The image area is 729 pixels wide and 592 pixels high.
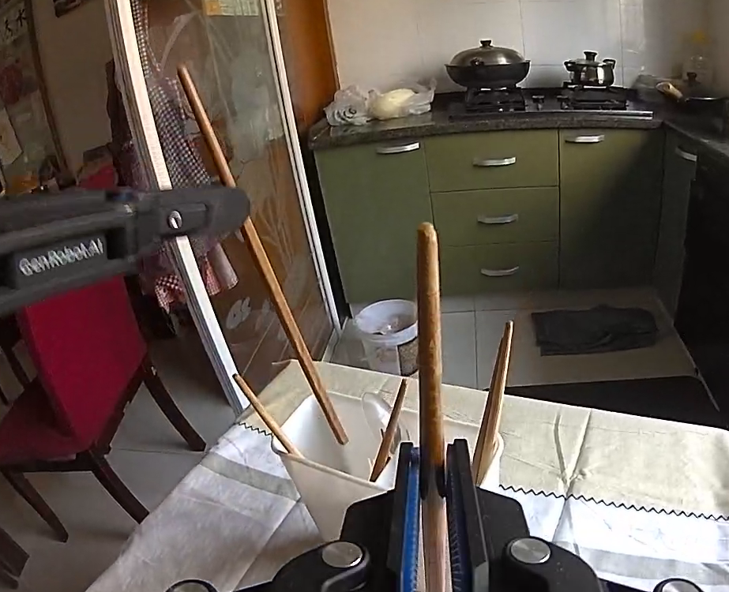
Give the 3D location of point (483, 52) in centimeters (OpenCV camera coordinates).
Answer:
(40.7, -90.3, 158.8)

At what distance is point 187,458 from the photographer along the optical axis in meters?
1.522

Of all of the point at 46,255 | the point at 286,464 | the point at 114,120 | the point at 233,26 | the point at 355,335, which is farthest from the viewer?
the point at 355,335

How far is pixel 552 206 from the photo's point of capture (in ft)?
5.395

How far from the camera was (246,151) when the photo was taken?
128.3 centimetres

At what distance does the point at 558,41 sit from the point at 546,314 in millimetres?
1194

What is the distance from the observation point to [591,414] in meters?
0.463

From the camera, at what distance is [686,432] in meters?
0.407

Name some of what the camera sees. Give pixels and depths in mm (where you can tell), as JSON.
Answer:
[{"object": "bin", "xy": [310, 459]}, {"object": "cloth-covered table", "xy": [625, 477], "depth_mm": 382}]

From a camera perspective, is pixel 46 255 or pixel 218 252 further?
pixel 218 252

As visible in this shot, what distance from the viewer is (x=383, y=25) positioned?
1901 mm

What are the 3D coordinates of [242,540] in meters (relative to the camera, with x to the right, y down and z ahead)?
(-0.124, 0.229, 0.415)

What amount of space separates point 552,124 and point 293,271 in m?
0.994

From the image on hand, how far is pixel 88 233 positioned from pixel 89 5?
2899mm

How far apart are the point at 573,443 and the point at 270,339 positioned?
3.428 feet

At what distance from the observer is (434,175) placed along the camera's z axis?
1.674 meters

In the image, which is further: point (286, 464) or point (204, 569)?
point (204, 569)

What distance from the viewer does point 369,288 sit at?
1.986 metres
